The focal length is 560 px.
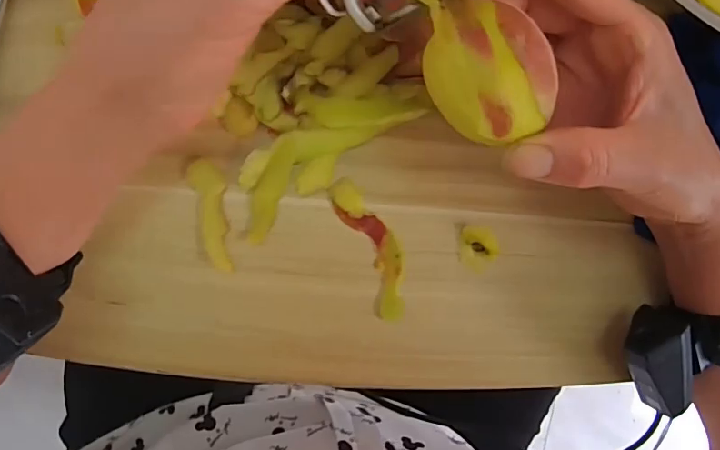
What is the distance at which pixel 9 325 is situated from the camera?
14.6cm

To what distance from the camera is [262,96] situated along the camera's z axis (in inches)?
9.88

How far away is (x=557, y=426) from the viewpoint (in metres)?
1.13

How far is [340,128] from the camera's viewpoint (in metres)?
0.26

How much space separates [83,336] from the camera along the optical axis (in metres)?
0.25

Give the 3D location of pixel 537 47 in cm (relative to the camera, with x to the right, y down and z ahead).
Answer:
(5.8, -5.6, 16.7)

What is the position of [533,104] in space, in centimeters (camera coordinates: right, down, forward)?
(5.7, -3.8, 17.3)

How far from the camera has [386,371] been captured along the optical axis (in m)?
0.28

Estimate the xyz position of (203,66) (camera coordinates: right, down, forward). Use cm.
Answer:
(-4.5, -4.7, 15.5)

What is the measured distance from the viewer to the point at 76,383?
0.45m

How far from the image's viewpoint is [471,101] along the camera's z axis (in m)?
0.17

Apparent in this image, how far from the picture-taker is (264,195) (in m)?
0.26

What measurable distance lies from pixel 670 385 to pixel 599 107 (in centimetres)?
15.5
